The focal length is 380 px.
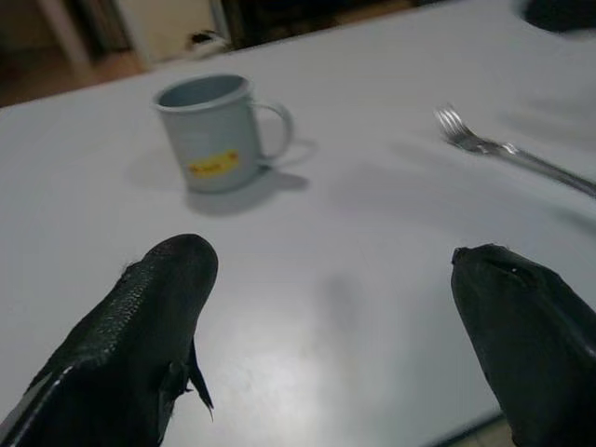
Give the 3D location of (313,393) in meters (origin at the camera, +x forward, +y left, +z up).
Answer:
(0.184, -0.006, -0.083)

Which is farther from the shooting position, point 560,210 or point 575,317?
point 560,210

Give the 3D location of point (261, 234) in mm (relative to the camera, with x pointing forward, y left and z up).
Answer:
(280, 30, -8)

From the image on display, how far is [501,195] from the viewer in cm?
27.9

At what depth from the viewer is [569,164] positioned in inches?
11.74

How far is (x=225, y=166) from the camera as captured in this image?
31.1 cm

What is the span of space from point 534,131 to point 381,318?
252 millimetres

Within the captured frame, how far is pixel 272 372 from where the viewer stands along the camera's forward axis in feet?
0.638

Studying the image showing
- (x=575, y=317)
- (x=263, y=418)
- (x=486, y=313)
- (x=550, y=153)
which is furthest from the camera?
(x=550, y=153)

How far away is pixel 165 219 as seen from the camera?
308mm

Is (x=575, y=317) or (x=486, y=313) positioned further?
(x=486, y=313)

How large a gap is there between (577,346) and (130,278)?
0.256ft

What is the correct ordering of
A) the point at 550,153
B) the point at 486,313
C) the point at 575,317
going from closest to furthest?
1. the point at 575,317
2. the point at 486,313
3. the point at 550,153

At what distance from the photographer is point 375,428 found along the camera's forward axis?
167 mm

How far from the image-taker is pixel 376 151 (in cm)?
35.0

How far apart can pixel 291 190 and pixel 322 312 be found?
0.422 ft

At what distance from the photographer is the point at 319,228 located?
0.277m

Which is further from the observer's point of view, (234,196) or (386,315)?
(234,196)

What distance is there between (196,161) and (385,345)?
0.202m

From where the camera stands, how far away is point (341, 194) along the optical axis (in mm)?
307

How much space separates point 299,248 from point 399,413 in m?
0.125

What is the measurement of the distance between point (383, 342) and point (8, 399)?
0.199 m

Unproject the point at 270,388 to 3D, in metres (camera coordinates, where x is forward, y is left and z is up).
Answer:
(0.187, 0.015, -0.082)
